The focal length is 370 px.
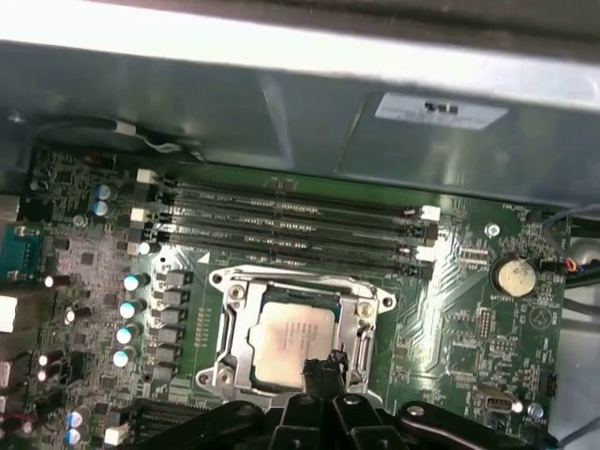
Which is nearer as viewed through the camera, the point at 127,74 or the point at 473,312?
the point at 127,74

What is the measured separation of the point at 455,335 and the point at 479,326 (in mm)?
14

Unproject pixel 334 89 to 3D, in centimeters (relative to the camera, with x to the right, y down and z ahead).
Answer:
(0.9, -3.4, 9.1)

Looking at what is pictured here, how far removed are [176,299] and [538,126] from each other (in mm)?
178

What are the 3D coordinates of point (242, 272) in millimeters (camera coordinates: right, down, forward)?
(-31, 23, 204)

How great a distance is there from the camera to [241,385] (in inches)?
7.85

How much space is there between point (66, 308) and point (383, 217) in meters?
0.19

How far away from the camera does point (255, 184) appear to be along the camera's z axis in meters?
0.21

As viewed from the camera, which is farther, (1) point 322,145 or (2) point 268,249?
(2) point 268,249

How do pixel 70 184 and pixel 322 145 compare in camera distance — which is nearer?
pixel 322 145

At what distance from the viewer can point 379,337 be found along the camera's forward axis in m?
0.20

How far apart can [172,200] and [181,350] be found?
8.4 cm

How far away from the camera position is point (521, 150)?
0.394ft

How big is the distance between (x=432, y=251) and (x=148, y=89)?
0.483 feet

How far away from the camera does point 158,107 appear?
0.438 ft

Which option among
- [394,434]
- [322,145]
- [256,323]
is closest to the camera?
[394,434]

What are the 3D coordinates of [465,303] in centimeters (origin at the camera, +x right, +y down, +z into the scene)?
(9.2, 4.0, 20.5)

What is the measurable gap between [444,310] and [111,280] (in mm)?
187

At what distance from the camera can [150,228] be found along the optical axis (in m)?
0.20

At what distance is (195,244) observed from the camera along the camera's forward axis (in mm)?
207

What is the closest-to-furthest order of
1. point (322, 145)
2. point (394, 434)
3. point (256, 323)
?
point (394, 434), point (322, 145), point (256, 323)

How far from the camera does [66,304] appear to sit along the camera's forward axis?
0.684ft

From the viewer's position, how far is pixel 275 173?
8.26 inches
